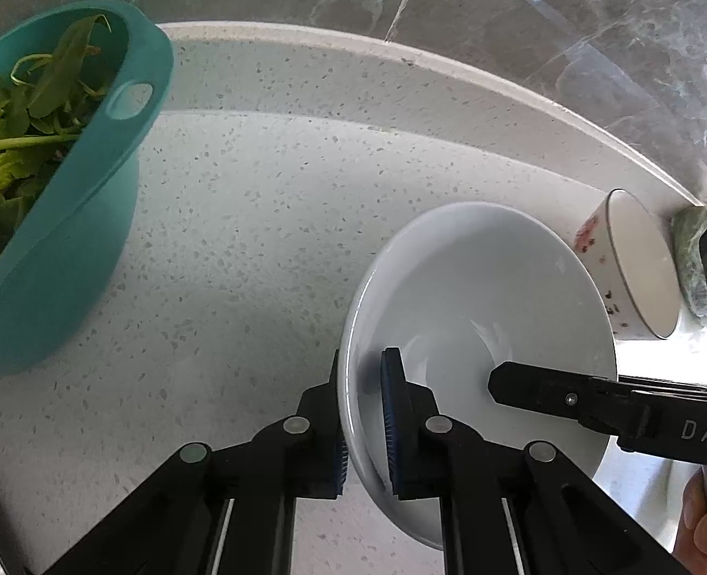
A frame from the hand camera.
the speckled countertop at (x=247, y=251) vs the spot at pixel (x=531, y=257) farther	speckled countertop at (x=247, y=251)
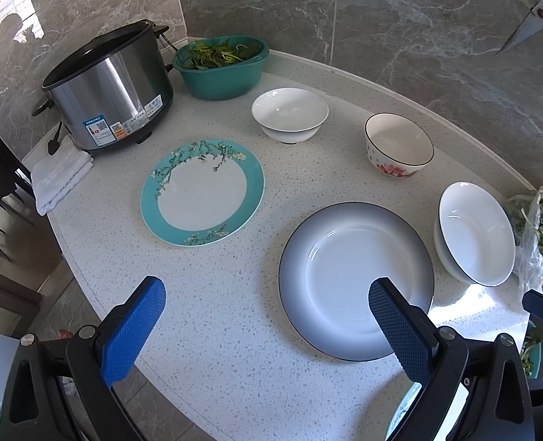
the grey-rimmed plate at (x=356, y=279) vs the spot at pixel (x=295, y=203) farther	spot at pixel (x=295, y=203)
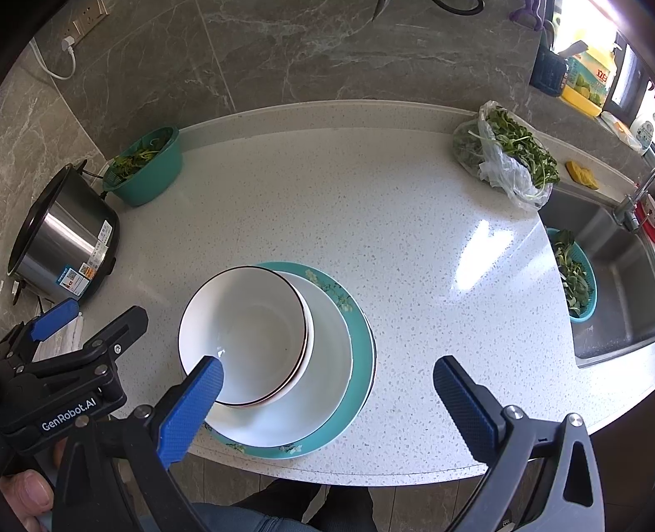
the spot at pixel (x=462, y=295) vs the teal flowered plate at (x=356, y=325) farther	spot at pixel (x=462, y=295)
